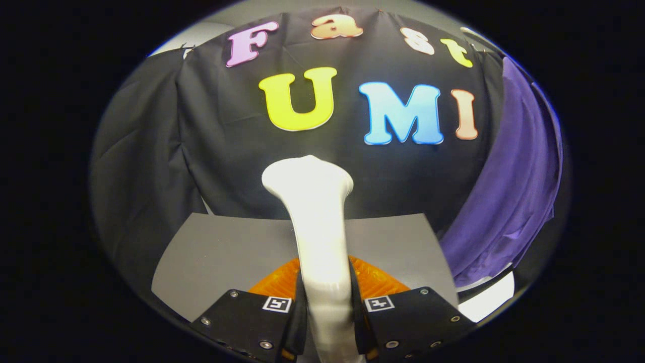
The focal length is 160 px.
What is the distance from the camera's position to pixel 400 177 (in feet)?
2.304

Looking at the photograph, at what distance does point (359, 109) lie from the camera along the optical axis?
0.575 m

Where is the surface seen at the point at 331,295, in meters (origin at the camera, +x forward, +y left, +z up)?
(0.085, -0.003, -0.079)

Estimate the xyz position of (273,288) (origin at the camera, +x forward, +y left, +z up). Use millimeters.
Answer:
(80, 33, -71)

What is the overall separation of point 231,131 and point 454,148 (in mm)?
1006

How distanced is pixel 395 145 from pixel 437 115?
273 mm

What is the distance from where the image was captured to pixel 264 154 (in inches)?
24.86

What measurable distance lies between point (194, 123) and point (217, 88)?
194mm

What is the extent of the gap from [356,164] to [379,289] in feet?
2.112

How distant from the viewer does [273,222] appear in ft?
0.934

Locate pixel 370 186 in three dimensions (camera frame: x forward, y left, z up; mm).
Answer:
(736, -197, 9)

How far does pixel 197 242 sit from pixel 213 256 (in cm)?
6.8

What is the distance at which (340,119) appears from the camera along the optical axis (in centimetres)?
59.5

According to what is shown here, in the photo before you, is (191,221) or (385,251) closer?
(385,251)

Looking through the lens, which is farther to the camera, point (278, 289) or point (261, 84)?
point (261, 84)

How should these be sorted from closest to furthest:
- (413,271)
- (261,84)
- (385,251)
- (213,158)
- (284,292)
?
(284,292)
(413,271)
(385,251)
(261,84)
(213,158)

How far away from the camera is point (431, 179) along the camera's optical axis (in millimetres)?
698

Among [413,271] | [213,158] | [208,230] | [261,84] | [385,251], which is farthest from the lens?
[213,158]

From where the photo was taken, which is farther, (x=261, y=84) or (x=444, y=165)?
(x=444, y=165)

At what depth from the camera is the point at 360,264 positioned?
11.7 centimetres

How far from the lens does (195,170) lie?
0.574 meters

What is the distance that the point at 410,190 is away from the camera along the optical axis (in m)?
0.735

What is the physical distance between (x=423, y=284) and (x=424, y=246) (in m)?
0.071
